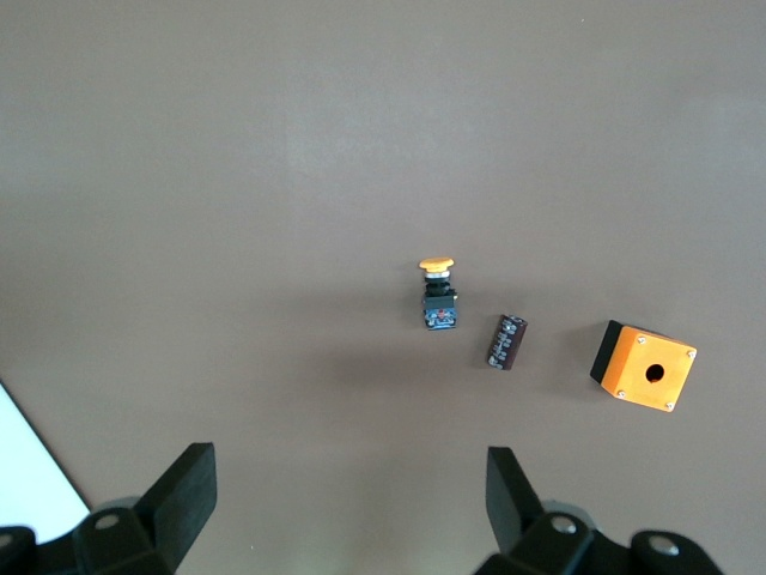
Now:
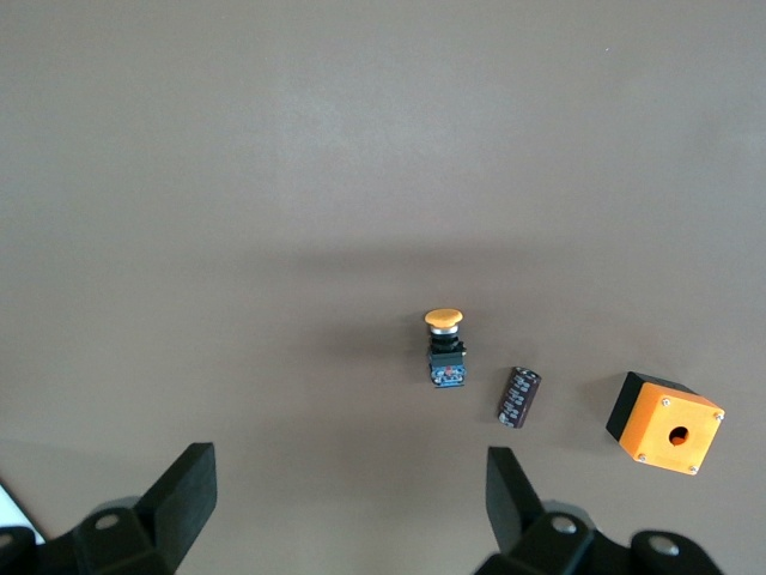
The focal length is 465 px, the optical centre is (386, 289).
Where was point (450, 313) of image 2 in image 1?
[442, 259]
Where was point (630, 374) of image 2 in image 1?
[611, 322]
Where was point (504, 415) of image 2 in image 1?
[493, 357]
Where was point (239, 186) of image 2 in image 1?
[253, 143]
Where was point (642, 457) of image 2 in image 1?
[621, 393]
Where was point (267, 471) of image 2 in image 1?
[274, 412]
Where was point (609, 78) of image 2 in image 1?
[585, 46]
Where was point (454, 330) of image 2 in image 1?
[445, 274]
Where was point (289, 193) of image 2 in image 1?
[297, 150]
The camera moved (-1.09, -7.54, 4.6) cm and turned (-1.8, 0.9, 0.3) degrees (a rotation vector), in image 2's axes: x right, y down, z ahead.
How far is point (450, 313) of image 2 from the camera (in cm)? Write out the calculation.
Match in image 1: (442, 259)
Lens distortion: small
With the camera's turn undone = (442, 259) rotated by (1.8, -0.9, -0.3) degrees = (435, 244)
Parallax in y = 244 − 313 = -69 px
Pixels from centre = 244 − 289 = -45 px
Depth = (focal length × move down − pixels from centre × move ahead) ÷ parallax = (465 × (-7.54) − (-45) × 4.6) ÷ (-69) = (-3506.1 − (-207)) ÷ (-69) = -3299.1 ÷ (-69) = 47.8 cm
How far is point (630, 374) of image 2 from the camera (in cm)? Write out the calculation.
Match in image 1: (611, 322)
Lens distortion: small
With the camera's turn undone = (611, 322) rotated by (1.8, -0.9, -0.3) degrees = (602, 306)
Parallax in y = 306 − 374 = -68 px
Pixels from centre = 306 − 289 = 17 px
Depth = (focal length × move down − pixels from centre × move ahead) ÷ parallax = (465 × (-7.54) − 17 × 4.6) ÷ (-68) = (-3506.1 − 78.2) ÷ (-68) = -3584.3 ÷ (-68) = 52.7 cm
